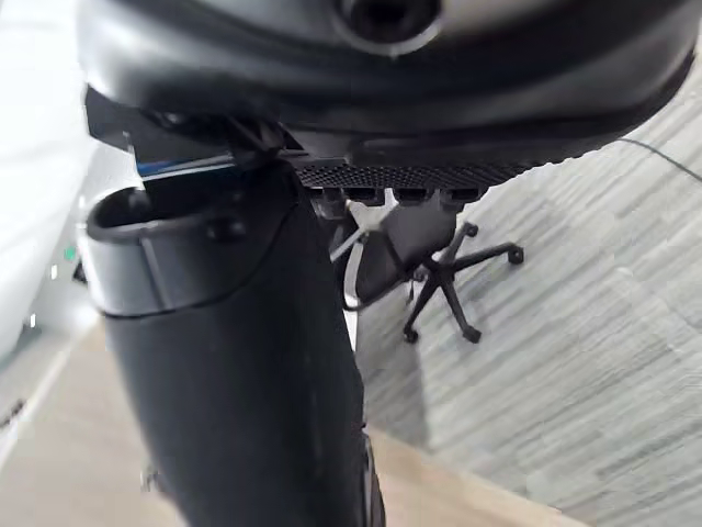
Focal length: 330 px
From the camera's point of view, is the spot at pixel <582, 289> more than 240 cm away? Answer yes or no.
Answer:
no
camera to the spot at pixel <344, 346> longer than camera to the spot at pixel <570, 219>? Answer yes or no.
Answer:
no
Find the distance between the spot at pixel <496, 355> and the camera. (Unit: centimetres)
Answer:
~109 cm
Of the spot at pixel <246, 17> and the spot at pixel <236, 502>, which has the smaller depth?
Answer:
the spot at pixel <246, 17>
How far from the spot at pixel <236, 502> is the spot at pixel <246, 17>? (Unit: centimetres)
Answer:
~8 cm
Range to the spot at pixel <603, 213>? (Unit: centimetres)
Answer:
~102 cm
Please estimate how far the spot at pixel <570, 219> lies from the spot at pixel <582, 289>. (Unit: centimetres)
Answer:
~27 cm
